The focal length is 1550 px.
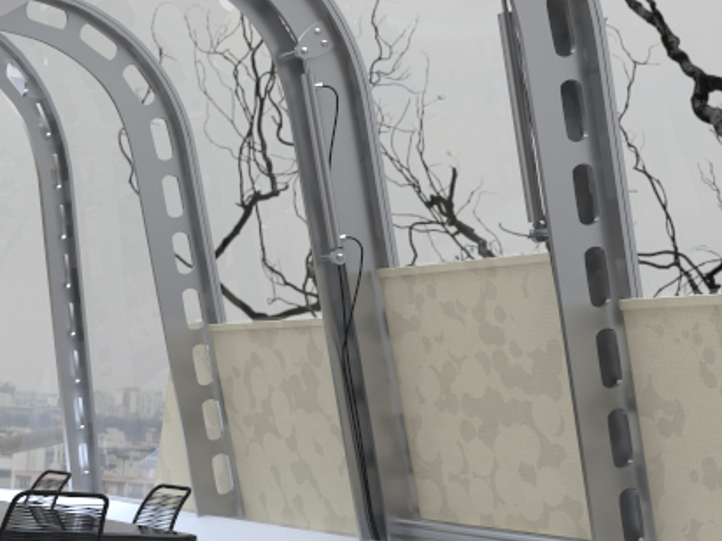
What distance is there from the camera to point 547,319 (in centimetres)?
594

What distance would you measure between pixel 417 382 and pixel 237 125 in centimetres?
178

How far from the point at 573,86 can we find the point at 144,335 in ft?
13.0

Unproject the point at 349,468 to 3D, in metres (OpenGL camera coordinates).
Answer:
(-0.05, -0.87, -6.80)

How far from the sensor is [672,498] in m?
5.54

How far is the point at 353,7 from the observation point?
6626 mm

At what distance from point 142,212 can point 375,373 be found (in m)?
1.86

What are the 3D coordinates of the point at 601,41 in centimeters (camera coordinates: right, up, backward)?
(85, 80, -559)

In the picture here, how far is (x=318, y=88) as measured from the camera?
6.66m

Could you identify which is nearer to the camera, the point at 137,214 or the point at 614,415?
the point at 614,415

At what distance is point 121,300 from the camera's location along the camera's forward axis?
9.12m

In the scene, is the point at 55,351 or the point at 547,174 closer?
the point at 547,174

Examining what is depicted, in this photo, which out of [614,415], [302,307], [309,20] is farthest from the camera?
[302,307]

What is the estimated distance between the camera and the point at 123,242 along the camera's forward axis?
8.97 m

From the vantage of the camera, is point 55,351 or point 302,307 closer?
point 302,307

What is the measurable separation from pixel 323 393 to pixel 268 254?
0.78 metres

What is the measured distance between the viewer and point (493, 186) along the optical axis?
244 inches

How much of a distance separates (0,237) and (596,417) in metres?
4.96

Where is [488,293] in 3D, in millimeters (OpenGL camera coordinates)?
(505, -93, -6209)

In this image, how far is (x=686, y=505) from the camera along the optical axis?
5.49 m

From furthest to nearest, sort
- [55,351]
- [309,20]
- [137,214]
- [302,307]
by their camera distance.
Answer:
1. [55,351]
2. [137,214]
3. [302,307]
4. [309,20]

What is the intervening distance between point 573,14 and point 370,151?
56.7 inches

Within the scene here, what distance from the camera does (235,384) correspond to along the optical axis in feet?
26.3
